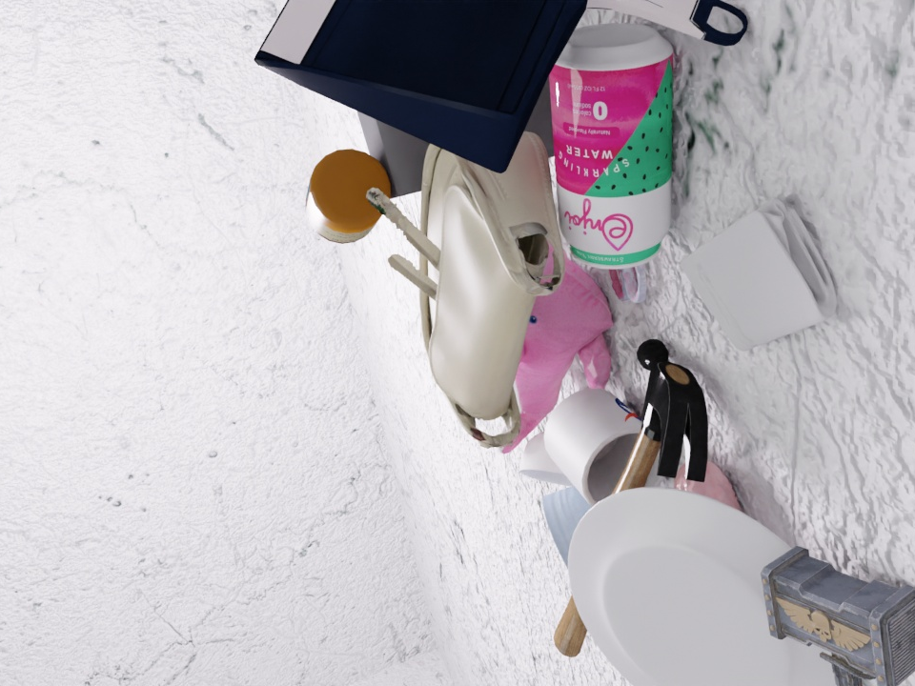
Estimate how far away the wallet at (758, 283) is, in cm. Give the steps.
Edge pixels: (744, 215), (816, 324)
Actual size: about 8.7 cm
Size in the image = sqrt((816 - 744)^2 + (324 - 215)^2) = 131 px
Focal length: about 870 px
Distance from the camera = focal length * actual size / size in the image = 870 * 8.7 / 131 = 57.8 cm
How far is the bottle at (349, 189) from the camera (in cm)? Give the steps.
Edge pixels: (348, 149), (348, 243)
Actual size: about 8.7 cm
Size in the image = 243 - 149 = 94 px
Distance from the camera = focal length * actual size / size in the image = 870 * 8.7 / 94 = 80.5 cm
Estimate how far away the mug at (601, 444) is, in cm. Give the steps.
Edge pixels: (553, 410), (621, 477)
Actual size: about 9.4 cm
Size in the image = sqrt((621 - 553)^2 + (477 - 410)^2) = 95 px
Distance from the camera = focal length * actual size / size in the image = 870 * 9.4 / 95 = 86.1 cm
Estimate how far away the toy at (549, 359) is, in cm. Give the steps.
Edge pixels: (567, 258), (525, 437)
Actual size: about 19.0 cm
Size in the image = sqrt((567 - 525)^2 + (437 - 258)^2) = 184 px
Distance from the camera = focal length * actual size / size in the image = 870 * 19.0 / 184 = 89.8 cm
